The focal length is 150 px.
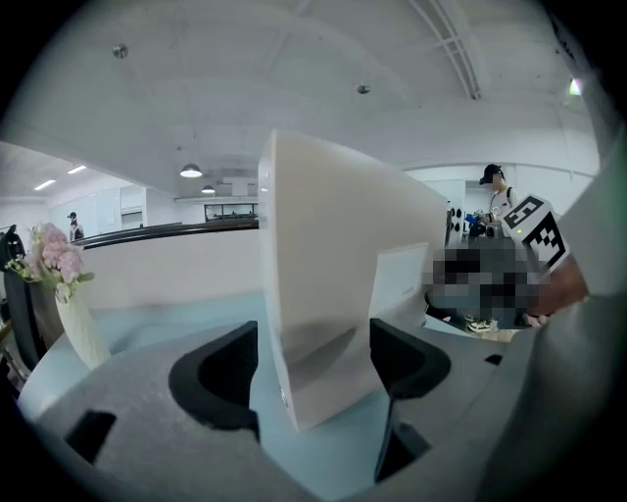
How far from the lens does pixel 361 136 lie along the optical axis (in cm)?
322.9

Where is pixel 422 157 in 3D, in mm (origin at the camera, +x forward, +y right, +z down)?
(2265, 2217, -1816)

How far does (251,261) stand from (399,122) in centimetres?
396.2

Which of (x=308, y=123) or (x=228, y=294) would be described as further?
(x=308, y=123)

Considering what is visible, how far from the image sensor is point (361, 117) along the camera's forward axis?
2816 mm

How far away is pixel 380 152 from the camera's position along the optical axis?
2998mm

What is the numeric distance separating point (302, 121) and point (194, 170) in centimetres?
288.5

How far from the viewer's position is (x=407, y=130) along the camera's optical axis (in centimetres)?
230.2

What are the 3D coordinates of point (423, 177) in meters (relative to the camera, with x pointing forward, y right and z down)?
(3.625, 3.413, -2.139)

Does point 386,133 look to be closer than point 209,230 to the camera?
No

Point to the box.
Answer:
[323, 285]

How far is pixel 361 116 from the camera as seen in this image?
2.790m

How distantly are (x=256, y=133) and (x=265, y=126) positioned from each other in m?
0.406

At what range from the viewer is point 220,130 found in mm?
2897

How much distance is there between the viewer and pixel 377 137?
290.2 cm

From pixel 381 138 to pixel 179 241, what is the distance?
4121 mm

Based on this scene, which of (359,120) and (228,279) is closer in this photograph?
(228,279)

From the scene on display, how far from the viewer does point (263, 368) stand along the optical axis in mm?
236
